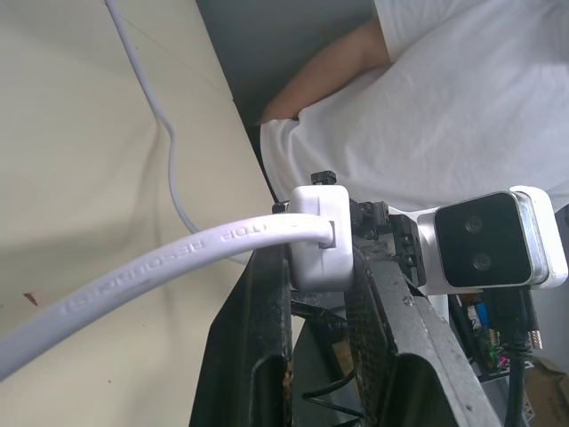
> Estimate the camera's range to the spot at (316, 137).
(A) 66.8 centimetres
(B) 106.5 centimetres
A
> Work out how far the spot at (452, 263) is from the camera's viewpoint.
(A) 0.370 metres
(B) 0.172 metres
B
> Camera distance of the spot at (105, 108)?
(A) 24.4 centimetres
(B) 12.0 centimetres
A
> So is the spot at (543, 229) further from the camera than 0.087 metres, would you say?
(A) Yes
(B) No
A
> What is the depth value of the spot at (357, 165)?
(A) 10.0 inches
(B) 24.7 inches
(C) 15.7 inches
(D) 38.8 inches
B
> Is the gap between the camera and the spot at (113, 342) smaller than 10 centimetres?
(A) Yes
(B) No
B
